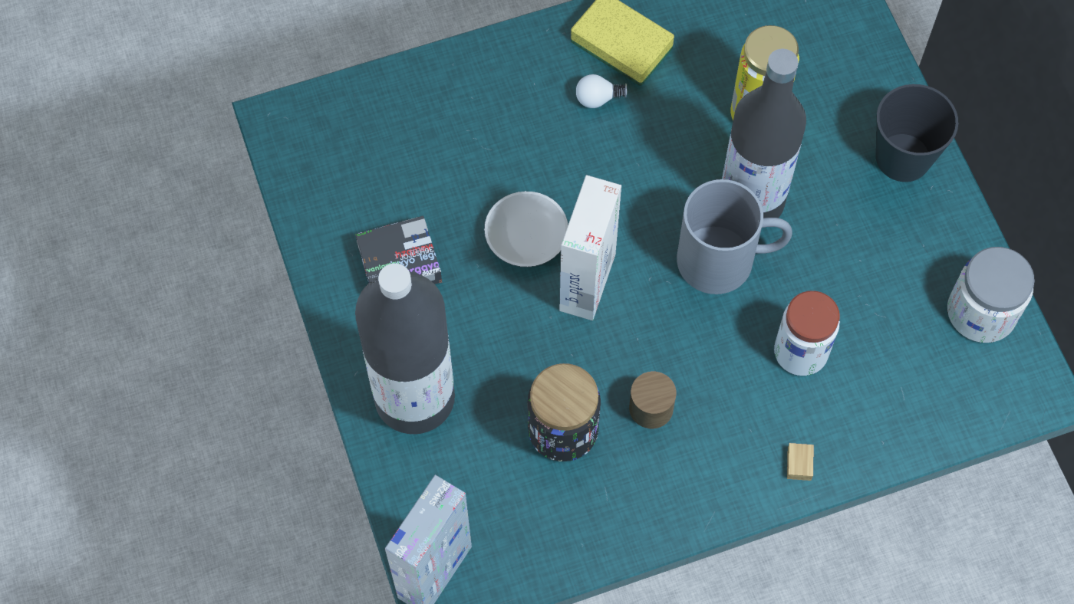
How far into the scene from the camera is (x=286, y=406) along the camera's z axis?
2774 mm

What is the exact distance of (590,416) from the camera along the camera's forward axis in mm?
1938

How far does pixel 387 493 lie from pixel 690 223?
1.477 feet

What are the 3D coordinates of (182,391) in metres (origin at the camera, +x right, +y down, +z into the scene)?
(-0.524, 0.132, 2.784)

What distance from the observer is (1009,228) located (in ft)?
8.659

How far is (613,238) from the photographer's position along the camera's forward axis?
2050 millimetres

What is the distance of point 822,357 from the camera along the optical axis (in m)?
2.025

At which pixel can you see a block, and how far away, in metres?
[800, 461], 2.010 metres

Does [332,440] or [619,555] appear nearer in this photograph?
[619,555]

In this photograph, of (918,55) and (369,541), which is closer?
(369,541)

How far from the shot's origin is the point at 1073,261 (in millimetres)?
2466

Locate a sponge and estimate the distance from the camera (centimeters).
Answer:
(622, 39), 220.7 centimeters

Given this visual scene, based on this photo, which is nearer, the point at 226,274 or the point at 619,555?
the point at 619,555

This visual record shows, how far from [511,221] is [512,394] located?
208mm

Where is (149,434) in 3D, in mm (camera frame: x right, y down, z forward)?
(-566, 193, 2756)

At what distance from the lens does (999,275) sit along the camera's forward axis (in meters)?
2.009

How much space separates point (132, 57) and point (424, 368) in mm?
1336

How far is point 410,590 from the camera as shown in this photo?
1895 mm

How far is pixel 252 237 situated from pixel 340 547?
51.5cm
